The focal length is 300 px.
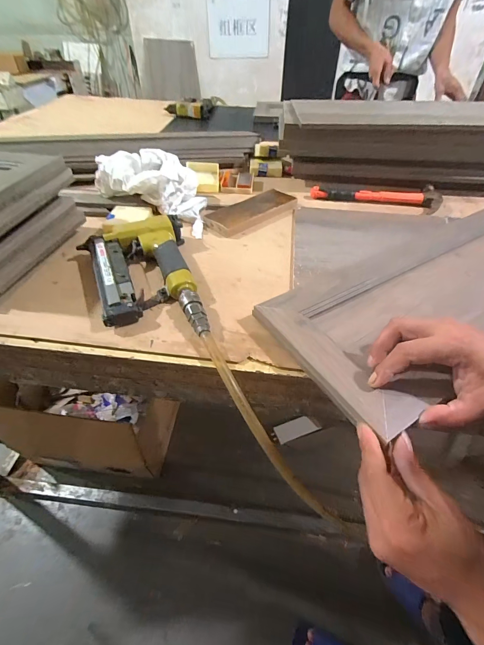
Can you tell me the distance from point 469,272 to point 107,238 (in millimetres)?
515

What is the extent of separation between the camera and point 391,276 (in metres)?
0.412

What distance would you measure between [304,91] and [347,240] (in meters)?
2.455

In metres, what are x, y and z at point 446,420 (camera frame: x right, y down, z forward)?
(0.171, 0.083, 0.253)

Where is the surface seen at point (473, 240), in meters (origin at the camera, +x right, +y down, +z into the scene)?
(0.360, -0.128, 0.476)

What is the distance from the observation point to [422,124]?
56.2 cm

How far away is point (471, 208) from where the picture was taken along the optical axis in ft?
1.975

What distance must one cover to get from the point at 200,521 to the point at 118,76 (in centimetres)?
276.0

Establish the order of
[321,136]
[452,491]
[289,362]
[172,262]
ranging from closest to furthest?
[289,362], [172,262], [321,136], [452,491]

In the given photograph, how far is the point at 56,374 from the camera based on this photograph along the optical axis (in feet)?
1.259

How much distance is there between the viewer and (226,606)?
0.824m

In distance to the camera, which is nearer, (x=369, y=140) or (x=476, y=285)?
(x=476, y=285)

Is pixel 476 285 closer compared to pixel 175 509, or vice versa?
pixel 476 285

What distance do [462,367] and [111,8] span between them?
2686 millimetres

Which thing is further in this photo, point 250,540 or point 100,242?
point 250,540

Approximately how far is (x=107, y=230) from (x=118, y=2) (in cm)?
226.4

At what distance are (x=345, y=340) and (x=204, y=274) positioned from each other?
0.220 m

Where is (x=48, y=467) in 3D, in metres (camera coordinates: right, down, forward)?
(-0.663, 0.499, 1.035)

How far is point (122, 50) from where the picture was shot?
206.2 centimetres

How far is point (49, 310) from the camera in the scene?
384mm

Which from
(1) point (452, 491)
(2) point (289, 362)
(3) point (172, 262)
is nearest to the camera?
(2) point (289, 362)

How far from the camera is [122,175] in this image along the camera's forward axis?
538 mm

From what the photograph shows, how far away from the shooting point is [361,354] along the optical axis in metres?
0.318
